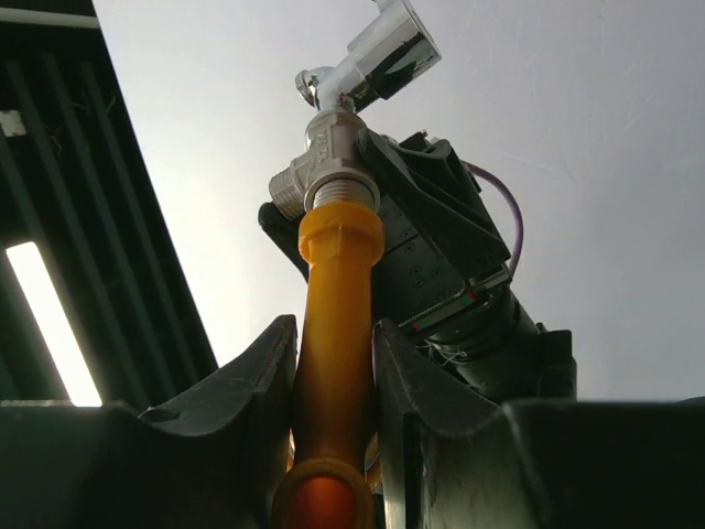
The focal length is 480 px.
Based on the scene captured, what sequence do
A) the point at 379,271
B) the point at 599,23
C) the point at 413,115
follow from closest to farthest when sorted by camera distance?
1. the point at 379,271
2. the point at 599,23
3. the point at 413,115

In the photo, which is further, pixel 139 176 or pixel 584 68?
pixel 139 176

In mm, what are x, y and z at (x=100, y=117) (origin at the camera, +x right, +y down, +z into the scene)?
(-1431, -835, 2672)

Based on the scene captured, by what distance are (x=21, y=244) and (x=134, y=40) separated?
2122 mm

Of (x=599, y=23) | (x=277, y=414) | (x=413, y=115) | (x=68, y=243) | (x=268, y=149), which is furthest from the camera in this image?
(x=68, y=243)

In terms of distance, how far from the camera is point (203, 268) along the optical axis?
36.20 inches

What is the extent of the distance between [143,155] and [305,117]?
14.13 inches

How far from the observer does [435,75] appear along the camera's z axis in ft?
2.00

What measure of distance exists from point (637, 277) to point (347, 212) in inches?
22.82

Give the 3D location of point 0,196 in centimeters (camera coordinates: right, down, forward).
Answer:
(-175.6, -33.8, 232.4)

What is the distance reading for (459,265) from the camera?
0.19 m

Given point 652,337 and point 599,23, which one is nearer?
point 599,23

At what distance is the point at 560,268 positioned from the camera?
634mm

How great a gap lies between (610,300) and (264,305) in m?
0.57

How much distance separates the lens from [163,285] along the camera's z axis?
2984 millimetres

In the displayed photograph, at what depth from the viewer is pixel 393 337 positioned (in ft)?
0.41

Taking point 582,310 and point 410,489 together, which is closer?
point 410,489

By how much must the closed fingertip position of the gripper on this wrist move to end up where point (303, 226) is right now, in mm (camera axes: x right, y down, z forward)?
(-10, -32, 1)

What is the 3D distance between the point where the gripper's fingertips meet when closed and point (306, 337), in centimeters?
2.5

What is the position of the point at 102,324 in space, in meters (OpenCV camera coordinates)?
(-1.448, 0.349, 2.718)

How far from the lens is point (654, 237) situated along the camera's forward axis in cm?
57.5

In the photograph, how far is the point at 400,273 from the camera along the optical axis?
9.10 inches

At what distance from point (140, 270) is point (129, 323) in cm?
32.9

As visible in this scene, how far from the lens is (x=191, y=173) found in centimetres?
84.2

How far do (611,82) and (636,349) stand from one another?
0.34 metres

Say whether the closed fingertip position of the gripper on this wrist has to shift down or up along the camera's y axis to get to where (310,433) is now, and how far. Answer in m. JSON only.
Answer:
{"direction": "down", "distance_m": 0.018}

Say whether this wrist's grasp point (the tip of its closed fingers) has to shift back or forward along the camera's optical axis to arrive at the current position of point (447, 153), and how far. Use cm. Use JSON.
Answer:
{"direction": "forward", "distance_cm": 9.2}
